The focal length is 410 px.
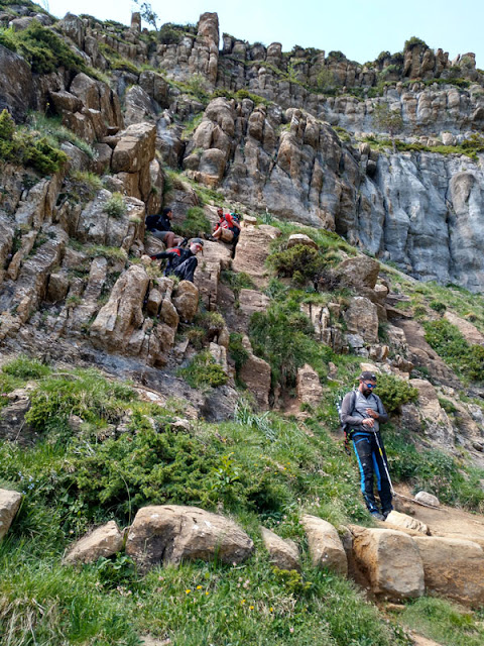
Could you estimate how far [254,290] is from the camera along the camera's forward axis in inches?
537

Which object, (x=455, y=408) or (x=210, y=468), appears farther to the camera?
(x=455, y=408)

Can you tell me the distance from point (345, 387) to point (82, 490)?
7.43 metres

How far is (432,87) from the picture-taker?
152 ft

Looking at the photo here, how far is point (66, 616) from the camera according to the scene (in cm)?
275

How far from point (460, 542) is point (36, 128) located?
12.8 metres

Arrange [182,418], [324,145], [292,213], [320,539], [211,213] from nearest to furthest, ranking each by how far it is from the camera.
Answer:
1. [320,539]
2. [182,418]
3. [211,213]
4. [292,213]
5. [324,145]

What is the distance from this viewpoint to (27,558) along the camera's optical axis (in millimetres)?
3266

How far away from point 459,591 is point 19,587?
173 inches

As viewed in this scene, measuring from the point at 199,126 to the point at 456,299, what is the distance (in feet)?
61.2

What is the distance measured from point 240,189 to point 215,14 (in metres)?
33.0

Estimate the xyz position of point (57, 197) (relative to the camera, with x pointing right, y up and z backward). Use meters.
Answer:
(-4.32, 2.95, -9.70)

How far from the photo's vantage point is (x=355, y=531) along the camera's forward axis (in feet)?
16.4

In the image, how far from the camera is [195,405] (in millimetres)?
7551

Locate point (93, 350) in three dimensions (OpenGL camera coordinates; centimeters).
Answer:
(-270, -50, -749)

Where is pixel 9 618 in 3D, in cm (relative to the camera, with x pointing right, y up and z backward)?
(-144, -183, -256)

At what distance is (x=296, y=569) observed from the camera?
3.97m

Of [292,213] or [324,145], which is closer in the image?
[292,213]

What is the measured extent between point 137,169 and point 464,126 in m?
42.2

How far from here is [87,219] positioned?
33.2 ft

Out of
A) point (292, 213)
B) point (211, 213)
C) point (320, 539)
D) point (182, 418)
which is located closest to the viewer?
point (320, 539)

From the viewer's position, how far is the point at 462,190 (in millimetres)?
35188
